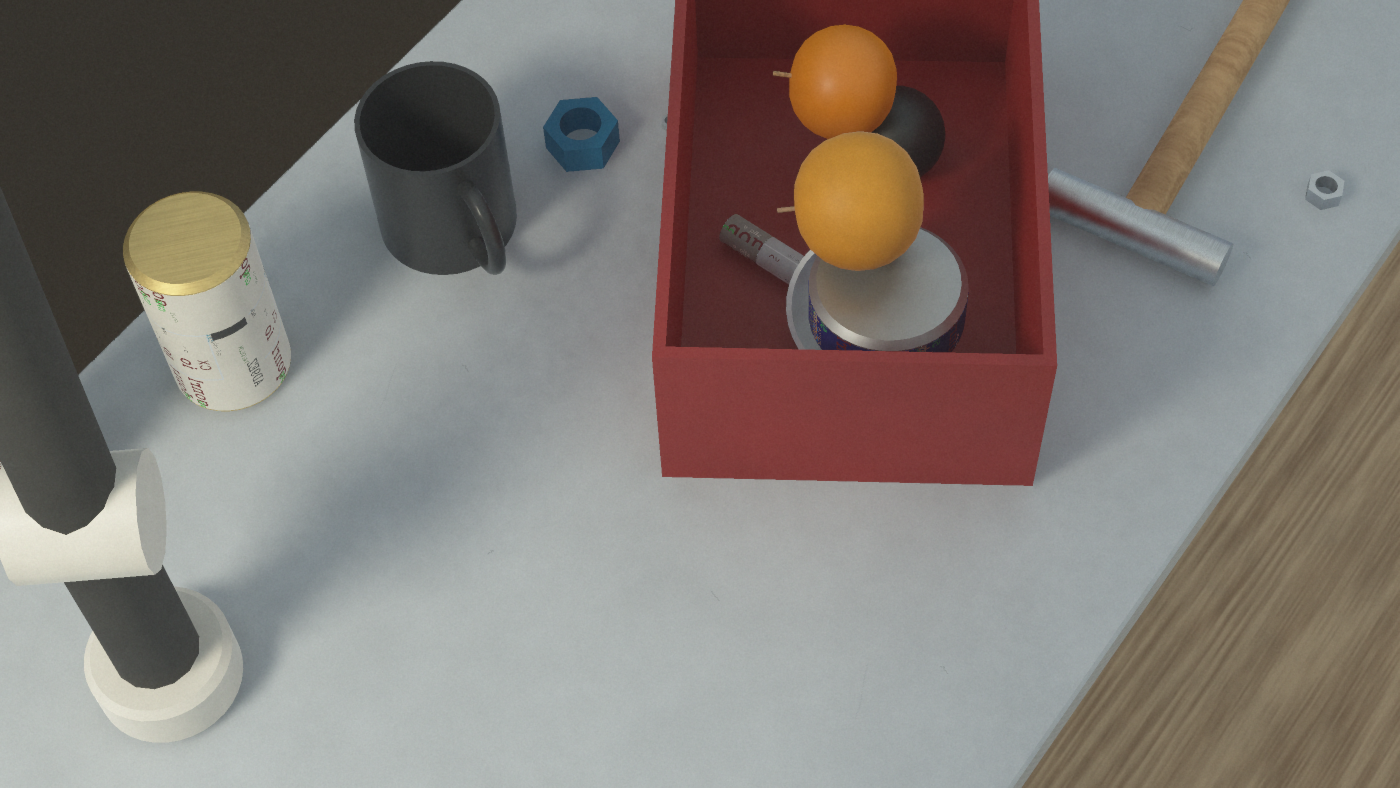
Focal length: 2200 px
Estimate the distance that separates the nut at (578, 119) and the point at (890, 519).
about 32 cm
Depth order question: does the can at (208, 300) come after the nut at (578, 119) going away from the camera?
no
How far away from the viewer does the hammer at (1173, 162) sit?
about 127 cm
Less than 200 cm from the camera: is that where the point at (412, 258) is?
yes
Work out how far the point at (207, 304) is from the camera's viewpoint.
about 113 cm
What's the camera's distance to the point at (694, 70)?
about 131 cm
